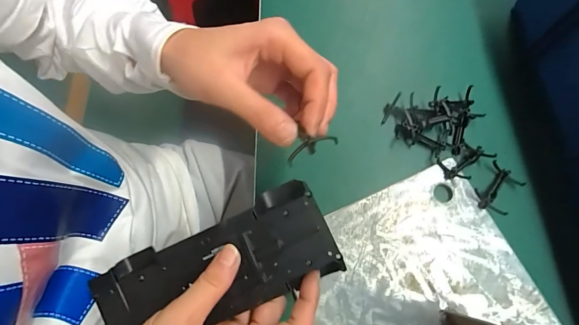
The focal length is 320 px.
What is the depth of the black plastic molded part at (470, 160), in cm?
31.5
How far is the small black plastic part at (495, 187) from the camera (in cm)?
30.7
